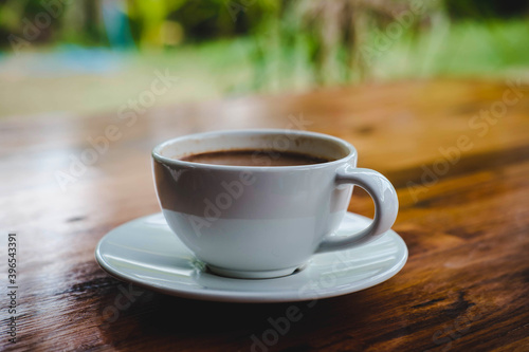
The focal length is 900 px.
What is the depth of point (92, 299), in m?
0.413
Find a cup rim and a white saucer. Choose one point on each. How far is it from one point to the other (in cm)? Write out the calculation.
Cup rim: pixel (251, 168), depth ≈ 41.0 cm
White saucer: pixel (193, 278), depth ≈ 42.0 cm
Gap across the image ≈ 5.8 cm
Depth gap = 42.0 − 41.0 = 1.0 cm
Total distance = √(gap across the image² + depth gap²) = √(5.8² + 1.0²) = 5.9 cm
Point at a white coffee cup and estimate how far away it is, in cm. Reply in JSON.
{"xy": [265, 201], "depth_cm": 41.6}
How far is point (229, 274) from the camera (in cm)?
43.3
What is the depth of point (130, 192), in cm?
57.6
